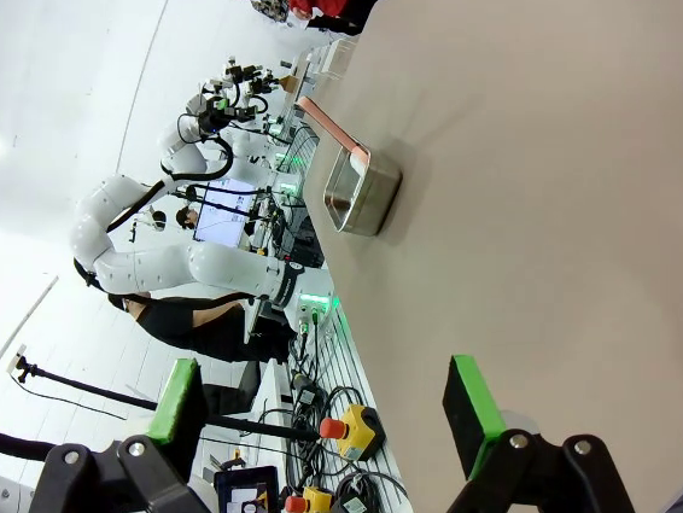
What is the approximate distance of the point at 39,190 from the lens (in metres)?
4.041

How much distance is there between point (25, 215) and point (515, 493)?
5389mm

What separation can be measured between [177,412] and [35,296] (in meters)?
4.432

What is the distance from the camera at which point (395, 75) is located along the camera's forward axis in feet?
2.450

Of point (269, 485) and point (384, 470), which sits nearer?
point (384, 470)

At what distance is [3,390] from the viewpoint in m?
2.415

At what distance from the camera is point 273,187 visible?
229.7 cm

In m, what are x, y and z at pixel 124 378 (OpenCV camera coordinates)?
(-1.869, 1.059, 3.350)

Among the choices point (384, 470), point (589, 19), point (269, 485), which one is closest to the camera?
point (589, 19)

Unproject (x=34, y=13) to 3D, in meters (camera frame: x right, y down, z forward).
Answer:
(-3.383, -2.679, 3.404)

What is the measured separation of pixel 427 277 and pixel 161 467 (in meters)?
0.402

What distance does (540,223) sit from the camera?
0.321 metres

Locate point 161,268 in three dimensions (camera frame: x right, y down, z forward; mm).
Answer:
(-460, 31, 1047)

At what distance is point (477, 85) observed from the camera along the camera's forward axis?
0.465 m

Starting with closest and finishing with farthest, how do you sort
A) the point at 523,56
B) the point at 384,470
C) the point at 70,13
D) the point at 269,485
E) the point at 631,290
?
the point at 631,290 < the point at 523,56 < the point at 384,470 < the point at 269,485 < the point at 70,13

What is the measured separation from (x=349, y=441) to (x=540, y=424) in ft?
1.742

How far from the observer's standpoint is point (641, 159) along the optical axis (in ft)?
0.773

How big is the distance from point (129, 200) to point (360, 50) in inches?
29.37

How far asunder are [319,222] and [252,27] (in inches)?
171.53

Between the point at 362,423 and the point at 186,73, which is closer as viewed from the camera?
the point at 362,423

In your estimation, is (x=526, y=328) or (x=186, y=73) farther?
(x=186, y=73)

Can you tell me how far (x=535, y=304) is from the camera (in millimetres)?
305

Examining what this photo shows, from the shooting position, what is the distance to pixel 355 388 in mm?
904
